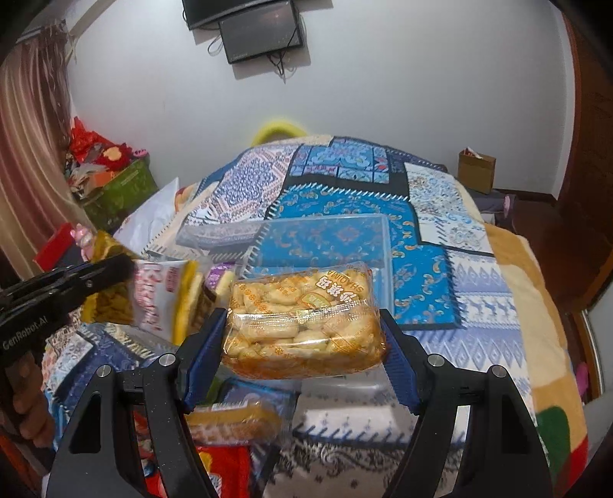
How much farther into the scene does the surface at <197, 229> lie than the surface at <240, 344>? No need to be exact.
309 millimeters
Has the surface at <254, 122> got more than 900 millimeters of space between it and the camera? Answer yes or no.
yes
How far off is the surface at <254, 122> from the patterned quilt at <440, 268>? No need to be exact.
1287 millimeters
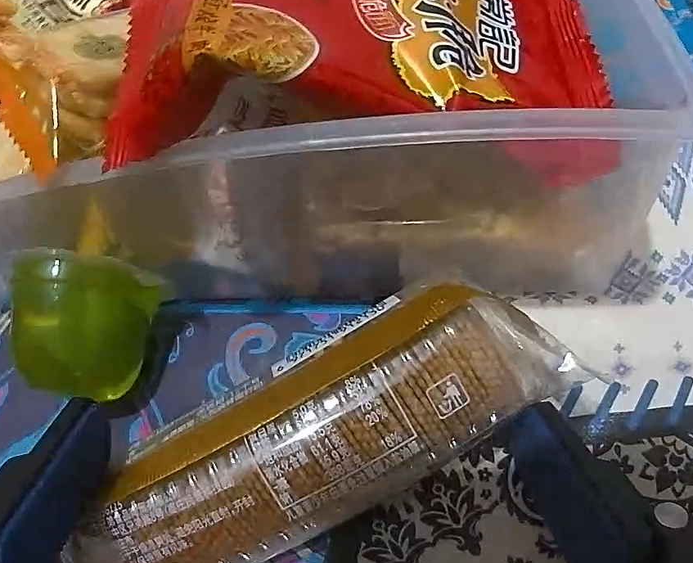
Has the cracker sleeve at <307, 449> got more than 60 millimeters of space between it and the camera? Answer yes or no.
yes
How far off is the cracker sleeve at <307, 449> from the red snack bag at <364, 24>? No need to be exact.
85 millimeters
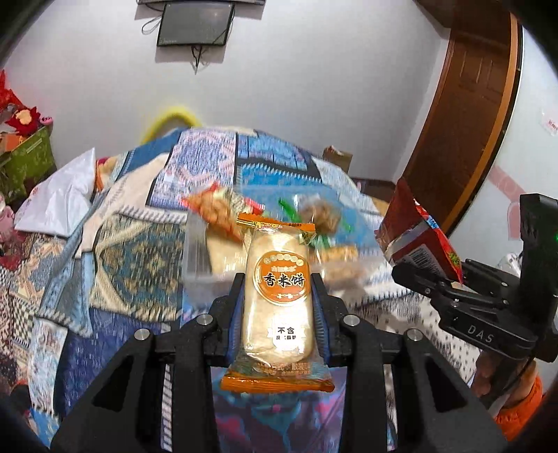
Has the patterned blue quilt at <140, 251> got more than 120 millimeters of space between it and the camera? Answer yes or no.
yes
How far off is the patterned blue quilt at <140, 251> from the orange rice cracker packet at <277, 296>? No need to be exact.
291 millimeters
